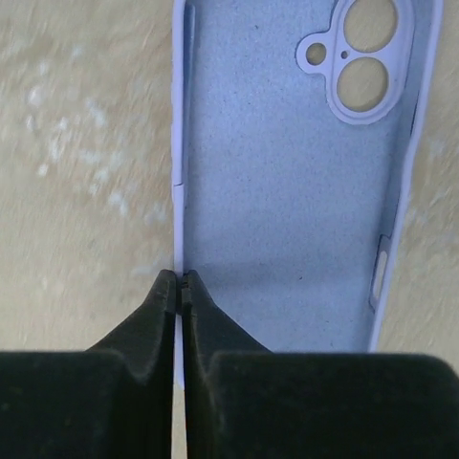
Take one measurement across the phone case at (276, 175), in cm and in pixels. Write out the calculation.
Actual size ~ 8.2 cm
Edges: (172, 175), (410, 175)
Size in pixels = 410 - 172 = 238 px
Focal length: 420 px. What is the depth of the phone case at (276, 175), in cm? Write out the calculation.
Depth = focal length * actual size / size in pixels = 420 * 8.2 / 238 = 14.5 cm
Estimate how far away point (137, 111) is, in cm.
13.6
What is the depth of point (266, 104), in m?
0.134
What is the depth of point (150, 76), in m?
0.132
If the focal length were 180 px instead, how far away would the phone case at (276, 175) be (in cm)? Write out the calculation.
Depth = focal length * actual size / size in pixels = 180 * 8.2 / 238 = 6.2 cm
